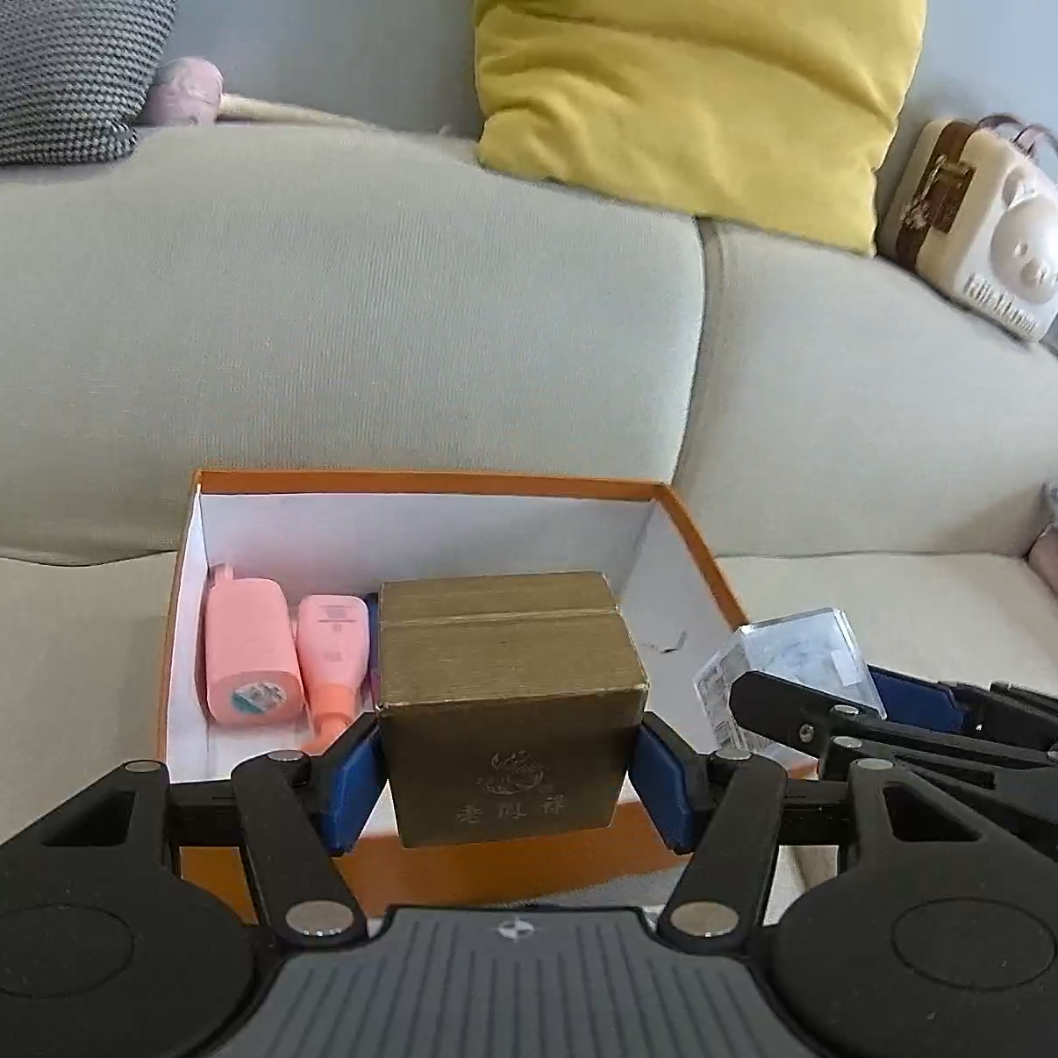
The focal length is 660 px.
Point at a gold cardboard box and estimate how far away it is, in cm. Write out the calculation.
Location: (503, 689)
Edge pixels: (378, 717), (647, 697)
Apparent span = √((647 - 378)² + (717 - 697)²) = 270 px
True span ≈ 5.2 cm
Depth = focal length · true span / apparent span = 660 · 5.2 / 270 = 12.7 cm
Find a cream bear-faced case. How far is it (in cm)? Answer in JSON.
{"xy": [986, 224], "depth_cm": 49.8}
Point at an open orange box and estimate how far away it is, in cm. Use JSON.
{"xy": [696, 548], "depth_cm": 38.0}
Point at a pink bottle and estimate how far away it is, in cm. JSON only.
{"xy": [246, 645], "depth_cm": 33.0}
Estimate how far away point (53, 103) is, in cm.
27.8
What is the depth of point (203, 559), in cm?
35.2
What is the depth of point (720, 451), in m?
0.541
